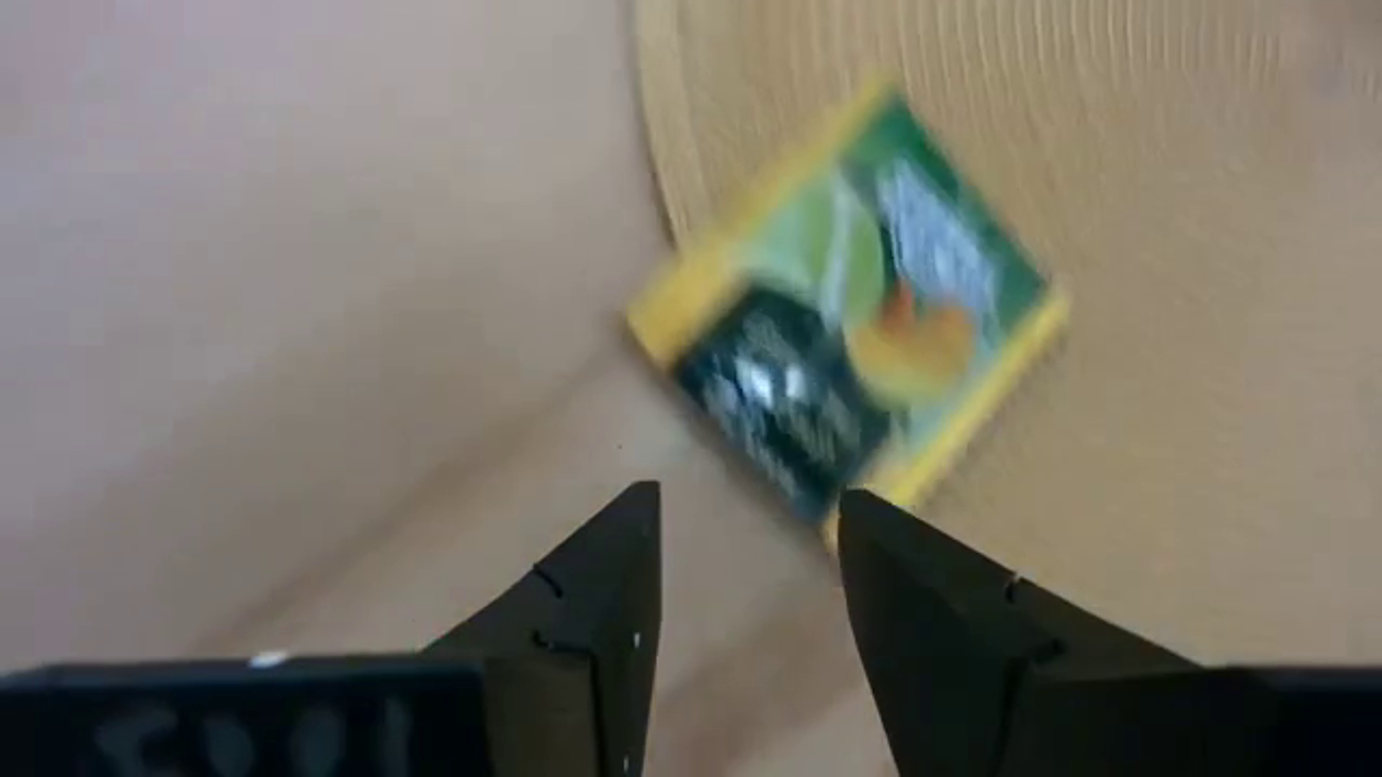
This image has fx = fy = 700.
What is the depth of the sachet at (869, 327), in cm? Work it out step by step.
Real span ≈ 6.7 cm
Edges: (744, 191), (970, 437)
Span in pixels = √((970 − 744)² + (437 − 191)²) = 334 px
Distance = focal length × real span ÷ span in pixels = 700 × 6.7 ÷ 334 = 14.0 cm
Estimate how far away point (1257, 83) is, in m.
0.174
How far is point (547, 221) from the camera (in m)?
0.125
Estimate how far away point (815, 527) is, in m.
0.135
